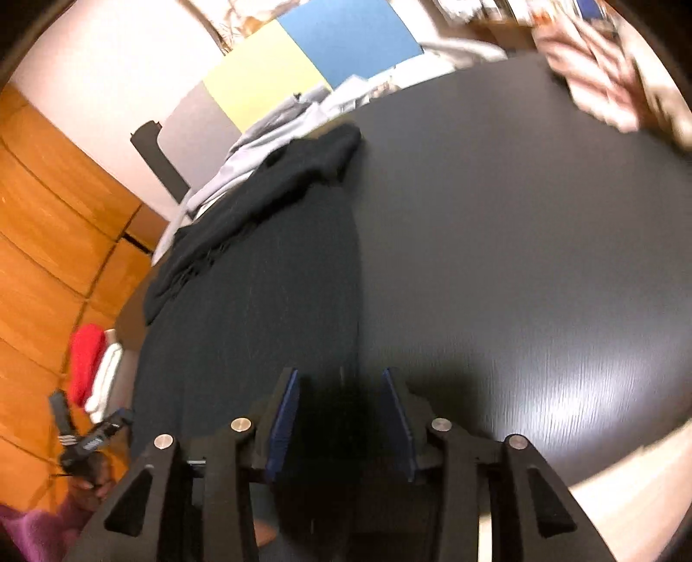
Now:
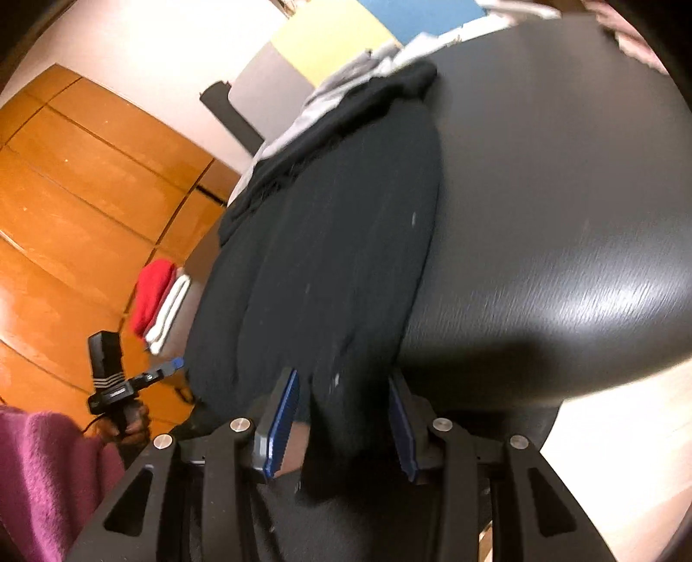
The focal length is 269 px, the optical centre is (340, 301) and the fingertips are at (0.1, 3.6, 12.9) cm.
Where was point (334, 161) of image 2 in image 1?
[251, 248]
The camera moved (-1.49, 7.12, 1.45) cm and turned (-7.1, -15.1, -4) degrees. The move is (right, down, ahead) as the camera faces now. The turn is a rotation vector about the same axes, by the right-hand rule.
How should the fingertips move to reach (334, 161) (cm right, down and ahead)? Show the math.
In image 1: (251, 248)
Lens distortion: too large to triangulate
Depth by eye ≈ 27.6 cm
Right of the camera ≈ -0.6 cm
Down from the camera ≈ -16.0 cm
From the fingertips = (right, down, depth) - fingertips = (-0.6, -16.0, 27.6) - (0.1, 3.6, 12.9) = (-0.7, -19.6, 14.7) cm
Would closing now pinch that exact spot? no
